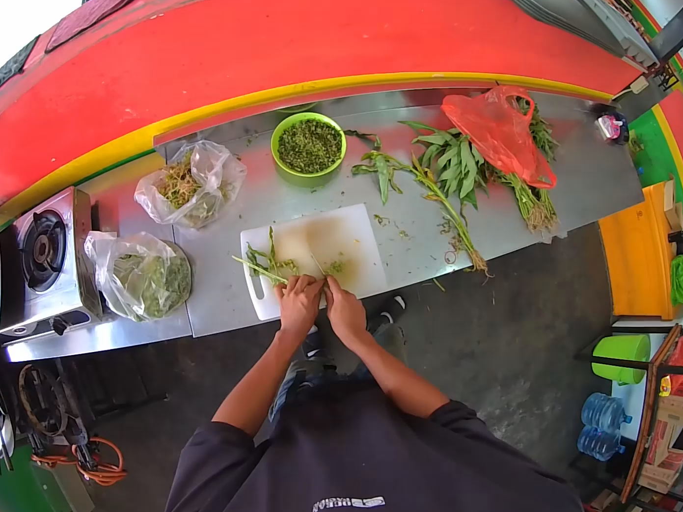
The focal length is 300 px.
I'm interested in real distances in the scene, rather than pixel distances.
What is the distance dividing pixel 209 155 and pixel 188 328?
0.415 m

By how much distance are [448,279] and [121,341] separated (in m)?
1.482

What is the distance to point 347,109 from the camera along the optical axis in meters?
0.788

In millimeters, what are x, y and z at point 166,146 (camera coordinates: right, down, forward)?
(-482, -310, 699)

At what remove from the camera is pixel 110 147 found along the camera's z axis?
0.583 m

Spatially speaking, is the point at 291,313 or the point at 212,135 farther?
the point at 212,135

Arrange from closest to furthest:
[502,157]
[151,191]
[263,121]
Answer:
[151,191]
[502,157]
[263,121]

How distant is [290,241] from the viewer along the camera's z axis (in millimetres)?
687

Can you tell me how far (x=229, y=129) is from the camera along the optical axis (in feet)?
2.360

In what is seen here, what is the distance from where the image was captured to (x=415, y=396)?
0.440 metres

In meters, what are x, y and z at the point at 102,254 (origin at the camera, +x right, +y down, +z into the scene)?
(-0.463, -0.002, 0.449)

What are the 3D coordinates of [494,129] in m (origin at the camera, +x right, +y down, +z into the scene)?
(0.430, -0.344, 0.703)

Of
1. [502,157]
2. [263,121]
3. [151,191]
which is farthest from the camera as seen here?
[263,121]

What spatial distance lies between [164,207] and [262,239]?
24.9 cm

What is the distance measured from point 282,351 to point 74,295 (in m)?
0.534

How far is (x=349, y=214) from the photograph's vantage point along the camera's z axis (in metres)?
0.719

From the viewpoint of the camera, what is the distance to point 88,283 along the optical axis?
1.836ft

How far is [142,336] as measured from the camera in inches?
24.02

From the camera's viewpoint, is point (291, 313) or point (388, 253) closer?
point (291, 313)

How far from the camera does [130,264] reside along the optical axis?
0.562 meters

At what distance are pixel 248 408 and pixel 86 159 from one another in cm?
78.3

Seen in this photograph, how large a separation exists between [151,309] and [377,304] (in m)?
1.085

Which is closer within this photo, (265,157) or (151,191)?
(151,191)
